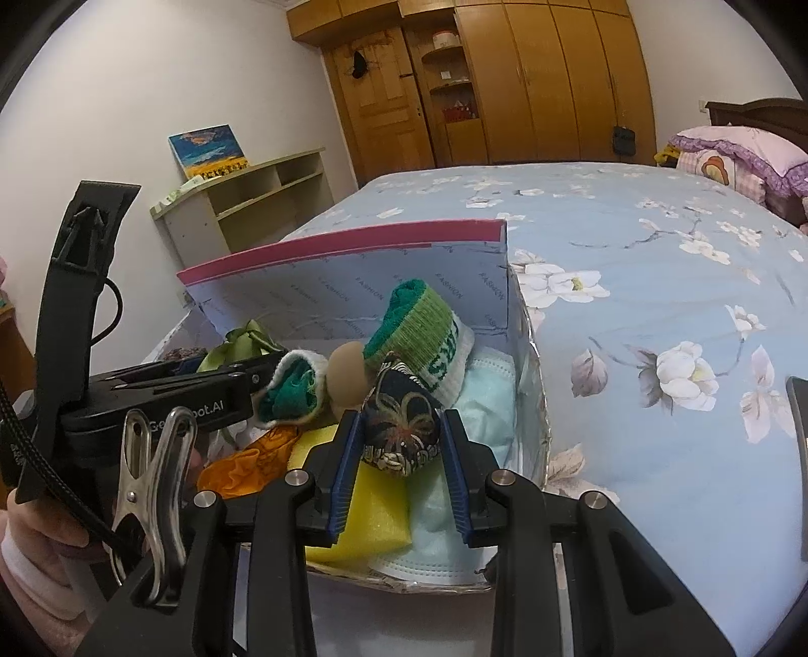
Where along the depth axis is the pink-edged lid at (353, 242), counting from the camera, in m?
Estimated at 0.178 m.
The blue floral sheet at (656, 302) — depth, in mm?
I'd say 207 mm.
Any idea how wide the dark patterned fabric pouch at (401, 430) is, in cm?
Best guess: 2.8 cm.
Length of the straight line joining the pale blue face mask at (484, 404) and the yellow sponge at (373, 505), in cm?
~7.0 cm
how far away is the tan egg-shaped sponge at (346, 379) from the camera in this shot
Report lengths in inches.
The depth is 6.2 in.
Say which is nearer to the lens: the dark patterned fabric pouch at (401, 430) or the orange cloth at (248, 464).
The closer one is the dark patterned fabric pouch.
